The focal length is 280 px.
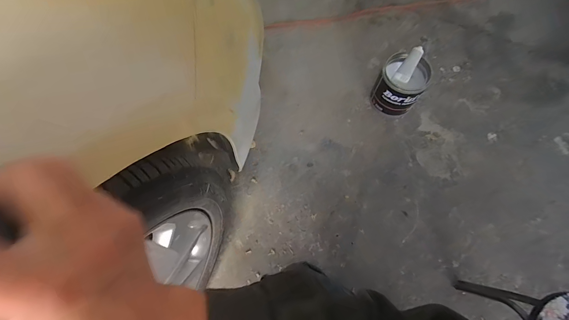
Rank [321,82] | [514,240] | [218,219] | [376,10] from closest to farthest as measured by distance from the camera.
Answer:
[218,219], [514,240], [321,82], [376,10]

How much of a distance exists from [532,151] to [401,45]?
0.586m

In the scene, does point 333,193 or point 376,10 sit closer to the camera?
point 333,193

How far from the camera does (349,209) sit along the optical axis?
0.858 m

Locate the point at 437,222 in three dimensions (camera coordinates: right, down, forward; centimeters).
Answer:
(47.0, 19.3, 84.7)

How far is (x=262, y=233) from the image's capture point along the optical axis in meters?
0.832

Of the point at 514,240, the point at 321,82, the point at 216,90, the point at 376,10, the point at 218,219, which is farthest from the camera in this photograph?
the point at 376,10

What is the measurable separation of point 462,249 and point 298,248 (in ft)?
1.599

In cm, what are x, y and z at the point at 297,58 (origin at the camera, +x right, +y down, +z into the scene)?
(4.8, -37.6, 101.8)

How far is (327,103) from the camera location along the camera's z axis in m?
1.001

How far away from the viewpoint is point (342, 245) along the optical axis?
0.808 metres

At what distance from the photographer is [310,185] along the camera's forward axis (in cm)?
89.2

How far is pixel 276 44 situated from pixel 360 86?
1.130 feet

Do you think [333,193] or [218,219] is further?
[333,193]

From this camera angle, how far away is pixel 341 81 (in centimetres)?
101.0

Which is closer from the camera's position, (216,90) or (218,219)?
(216,90)

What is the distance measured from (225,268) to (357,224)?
0.413m

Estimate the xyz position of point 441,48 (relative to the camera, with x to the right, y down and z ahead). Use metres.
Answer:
(0.615, -0.437, 1.083)

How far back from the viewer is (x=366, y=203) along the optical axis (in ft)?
2.845

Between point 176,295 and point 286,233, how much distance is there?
2.152 ft

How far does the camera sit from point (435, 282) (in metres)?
0.792

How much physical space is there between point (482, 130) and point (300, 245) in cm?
75.4

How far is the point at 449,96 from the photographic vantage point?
1.049 m
